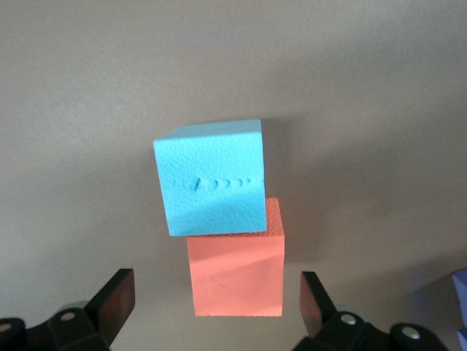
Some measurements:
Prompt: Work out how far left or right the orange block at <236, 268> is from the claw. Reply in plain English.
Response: My estimate is 1 cm right.

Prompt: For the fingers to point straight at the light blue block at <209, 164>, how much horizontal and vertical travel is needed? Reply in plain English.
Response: Go 0 cm left and 7 cm up.

